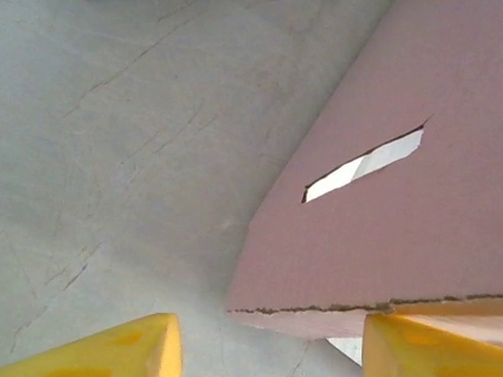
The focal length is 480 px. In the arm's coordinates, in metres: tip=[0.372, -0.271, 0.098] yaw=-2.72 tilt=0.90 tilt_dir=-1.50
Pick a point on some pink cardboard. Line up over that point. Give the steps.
Pink cardboard: pixel (478, 226)
Spot straight below the gripper: (179, 343)
Gap right in the picture ≈ 0.017 m
Gap up in the picture ≈ 0.016 m
Picture right, in the arm's axes = (cos(yaw), sin(yaw)) = (cos(-2.72), sin(-2.72)) = (-0.912, -0.409)
Picture up, in the arm's axes = (-sin(yaw), cos(yaw)) = (0.409, -0.912)
Move = gap right × picture right + gap up × picture up = 0.017 × (-0.912, -0.409) + 0.016 × (0.409, -0.912) = (-0.009, -0.022) m
New position = tip + move = (0.372, -0.271) + (-0.009, -0.022) = (0.363, -0.293) m
Length of the move = √((-0.009)² + (-0.022)²) = 0.024 m
Lined up already (within 0.02 m)? 0.024 ≥ 0.02, so no
